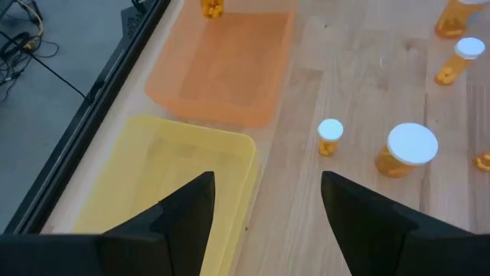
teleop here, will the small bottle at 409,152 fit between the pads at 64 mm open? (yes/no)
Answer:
Yes
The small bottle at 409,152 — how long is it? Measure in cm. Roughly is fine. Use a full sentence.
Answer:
The longest visible dimension of the small bottle at 409,152 is 7 cm.
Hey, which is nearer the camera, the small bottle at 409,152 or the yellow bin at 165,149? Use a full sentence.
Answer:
Of the small bottle at 409,152 and the yellow bin at 165,149, the shallower in depth is the small bottle.
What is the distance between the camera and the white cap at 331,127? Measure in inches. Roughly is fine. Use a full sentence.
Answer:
The white cap at 331,127 lies at roughly 11 in from the camera.
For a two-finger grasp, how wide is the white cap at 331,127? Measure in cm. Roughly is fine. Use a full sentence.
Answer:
The real-world width of the white cap at 331,127 is close to 3 cm.
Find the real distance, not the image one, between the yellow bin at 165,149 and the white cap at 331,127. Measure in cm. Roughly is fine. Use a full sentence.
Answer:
A string stretched from the yellow bin at 165,149 to the white cap at 331,127 would measure 24 cm.
